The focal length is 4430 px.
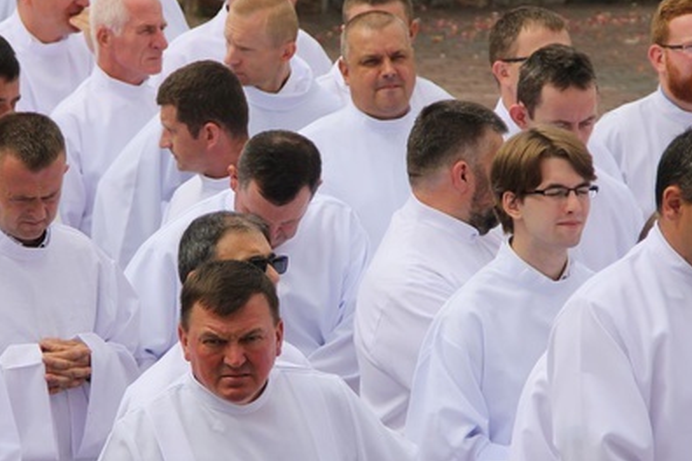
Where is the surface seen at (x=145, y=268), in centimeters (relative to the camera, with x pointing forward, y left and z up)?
(1296, 59, -11)

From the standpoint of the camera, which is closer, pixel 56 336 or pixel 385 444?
pixel 385 444

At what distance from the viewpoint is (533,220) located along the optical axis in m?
11.0

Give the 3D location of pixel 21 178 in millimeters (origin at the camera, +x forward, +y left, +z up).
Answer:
(11710, 858, 137)

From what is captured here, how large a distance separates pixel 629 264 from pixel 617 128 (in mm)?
5851

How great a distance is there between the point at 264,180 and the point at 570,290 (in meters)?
1.05

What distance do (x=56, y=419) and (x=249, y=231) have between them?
1663mm

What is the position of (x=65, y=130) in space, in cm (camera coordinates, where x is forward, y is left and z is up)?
(1569, 99, 36)

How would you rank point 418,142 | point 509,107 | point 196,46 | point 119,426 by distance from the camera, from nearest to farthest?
point 119,426
point 418,142
point 509,107
point 196,46

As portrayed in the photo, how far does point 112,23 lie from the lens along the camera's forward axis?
15821 millimetres

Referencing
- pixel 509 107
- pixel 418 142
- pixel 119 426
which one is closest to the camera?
pixel 119 426

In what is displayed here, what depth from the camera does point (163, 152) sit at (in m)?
14.7

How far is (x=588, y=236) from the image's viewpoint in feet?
45.1

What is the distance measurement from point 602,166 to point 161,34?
1.93 meters

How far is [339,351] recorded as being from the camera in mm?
13099

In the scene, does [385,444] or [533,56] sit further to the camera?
[533,56]

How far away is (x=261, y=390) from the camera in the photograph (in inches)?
381

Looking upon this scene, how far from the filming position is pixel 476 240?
1212cm

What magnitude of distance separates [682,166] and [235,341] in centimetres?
110

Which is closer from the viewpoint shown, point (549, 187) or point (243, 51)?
point (549, 187)

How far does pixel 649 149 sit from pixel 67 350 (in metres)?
4.13

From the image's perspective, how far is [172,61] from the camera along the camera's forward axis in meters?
17.4

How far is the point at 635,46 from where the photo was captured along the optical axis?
2922 centimetres
